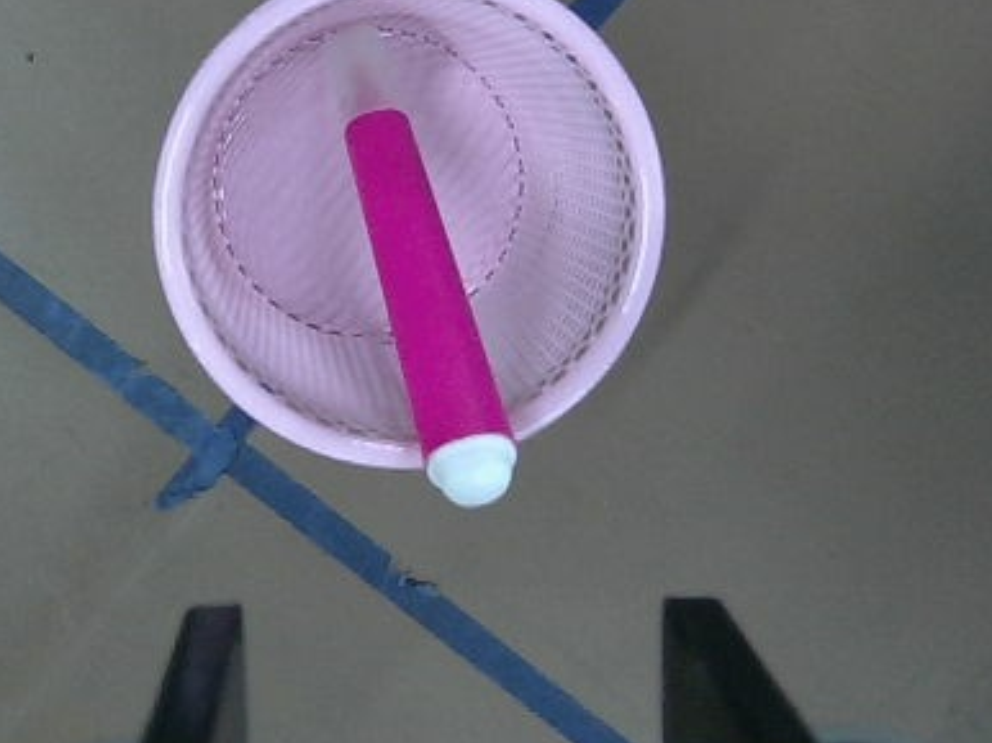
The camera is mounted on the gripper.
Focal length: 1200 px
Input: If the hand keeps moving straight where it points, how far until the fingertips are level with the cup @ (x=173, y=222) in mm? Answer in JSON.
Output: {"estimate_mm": 53}
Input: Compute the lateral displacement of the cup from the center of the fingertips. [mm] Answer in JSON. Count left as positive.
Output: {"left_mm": 45}
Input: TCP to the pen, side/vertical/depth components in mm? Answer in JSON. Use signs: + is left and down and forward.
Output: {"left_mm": 1, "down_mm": -41, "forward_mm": 62}
